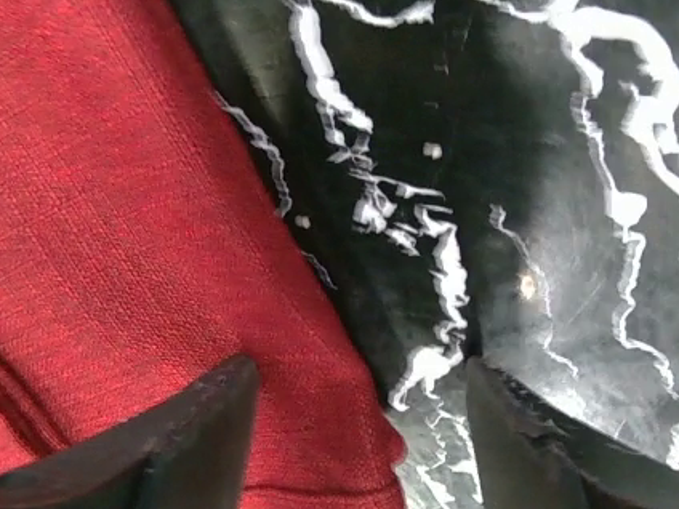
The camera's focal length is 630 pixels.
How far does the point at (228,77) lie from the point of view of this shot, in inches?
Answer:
Around 5.0 in.
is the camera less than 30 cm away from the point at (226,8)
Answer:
yes
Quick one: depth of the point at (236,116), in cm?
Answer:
13.0 cm, roughly.
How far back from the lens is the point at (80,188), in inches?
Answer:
Around 5.0 in.
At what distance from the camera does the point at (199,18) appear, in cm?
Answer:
Close to 12.4 cm.
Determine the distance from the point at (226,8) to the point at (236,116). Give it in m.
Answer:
My estimate is 0.020 m.
